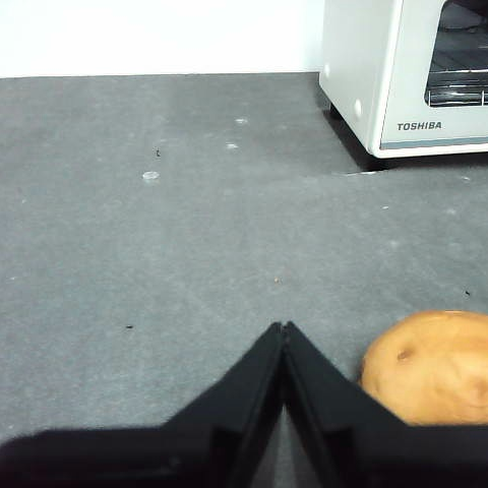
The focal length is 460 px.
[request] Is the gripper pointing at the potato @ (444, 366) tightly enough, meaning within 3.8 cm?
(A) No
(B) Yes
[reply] A
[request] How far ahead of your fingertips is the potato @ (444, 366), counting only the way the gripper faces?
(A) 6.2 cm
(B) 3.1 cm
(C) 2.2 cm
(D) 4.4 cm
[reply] A
